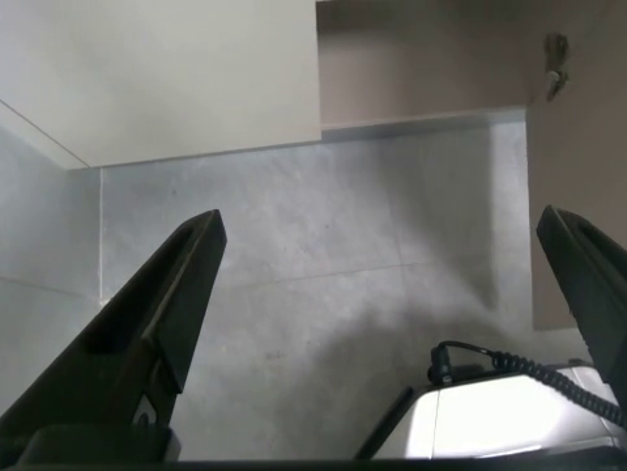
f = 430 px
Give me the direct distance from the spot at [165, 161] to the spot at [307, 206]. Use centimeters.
They're about 31.3 centimeters apart.
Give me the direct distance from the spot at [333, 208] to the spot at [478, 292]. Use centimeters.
They're about 33.9 centimeters apart.
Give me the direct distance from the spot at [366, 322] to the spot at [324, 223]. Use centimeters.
They're about 21.7 centimeters apart.
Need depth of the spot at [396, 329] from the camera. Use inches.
The depth is 31.8 inches.
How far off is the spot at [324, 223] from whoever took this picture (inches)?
The camera is 34.3 inches from the spot at [324, 223].
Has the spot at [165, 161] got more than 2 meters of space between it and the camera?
No
